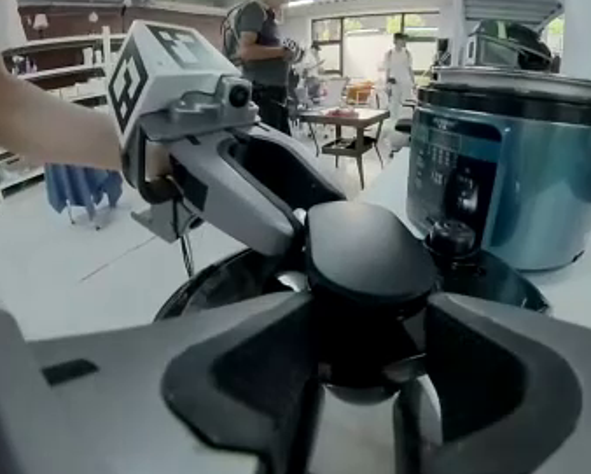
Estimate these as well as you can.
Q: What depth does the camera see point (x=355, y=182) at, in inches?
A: 93.9 in
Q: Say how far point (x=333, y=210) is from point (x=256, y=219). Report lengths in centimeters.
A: 4.0 cm
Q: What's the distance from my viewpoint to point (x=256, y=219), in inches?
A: 5.5 in
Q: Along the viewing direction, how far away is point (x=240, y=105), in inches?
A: 7.6 in
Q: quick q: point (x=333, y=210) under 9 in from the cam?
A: yes
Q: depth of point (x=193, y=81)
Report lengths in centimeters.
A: 16.3 cm
